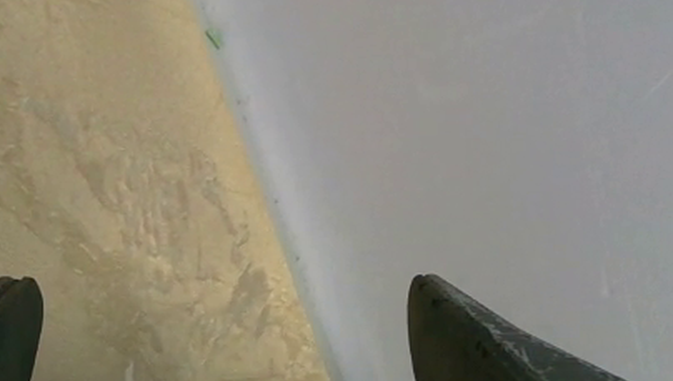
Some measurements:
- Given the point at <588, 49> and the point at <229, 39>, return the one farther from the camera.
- The point at <229, 39> is farther.
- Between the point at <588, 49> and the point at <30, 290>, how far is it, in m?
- Best guess: 0.168 m.
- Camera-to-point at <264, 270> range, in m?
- 0.255 m from the camera.
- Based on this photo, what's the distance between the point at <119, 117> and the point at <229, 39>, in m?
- It comes to 0.080 m.
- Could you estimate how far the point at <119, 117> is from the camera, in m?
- Approximately 0.205 m.
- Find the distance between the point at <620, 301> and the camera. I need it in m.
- 0.249 m from the camera.
